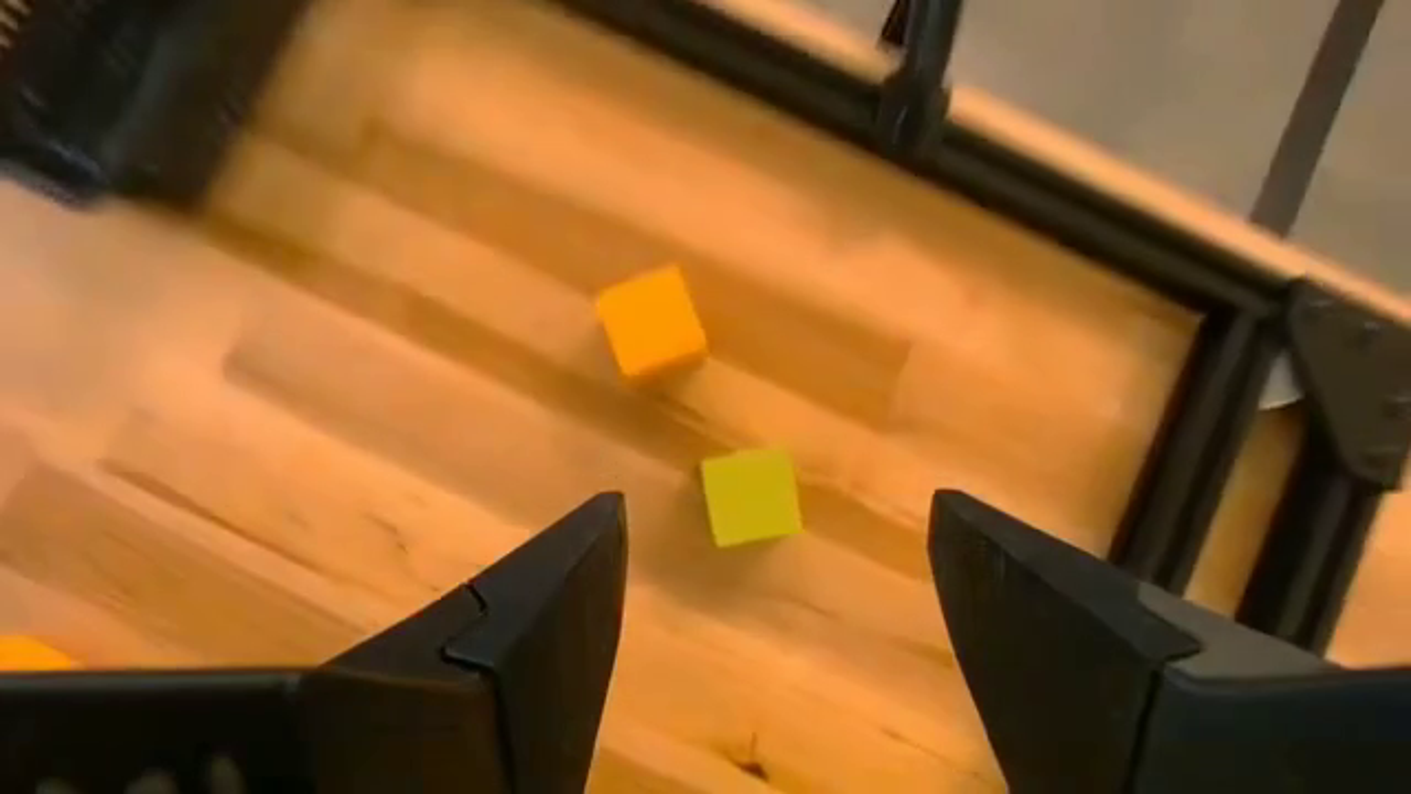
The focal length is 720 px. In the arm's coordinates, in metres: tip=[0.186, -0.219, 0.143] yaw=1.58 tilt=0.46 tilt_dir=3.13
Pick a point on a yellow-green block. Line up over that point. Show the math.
Yellow-green block: pixel (752, 497)
Going straight down, the gripper lands at: (748, 493)
Offset right in the picture ~ 0.002 m
Offset up in the picture ~ -0.001 m
Picture right, in the arm's axes = (cos(yaw), sin(yaw)) = (cos(1.58), sin(1.58)) = (-0.009, 1.000)
Picture up, in the arm's axes = (-sin(yaw), cos(yaw)) = (-1.000, -0.009)
Move = offset right * picture right + offset up * picture up = 0.002 * (-0.009, 1.000) + (-0.001) * (-1.000, -0.009) = (0.001, 0.002) m
Goal = tip + move = (0.186, -0.219) + (0.001, 0.002) = (0.187, -0.217) m
Length of the move = sqrt(0.001**2 + 0.002**2) = 0.002 m
Lined up to begin with (within 0.02 m)? 0.002 < 0.02, so yes
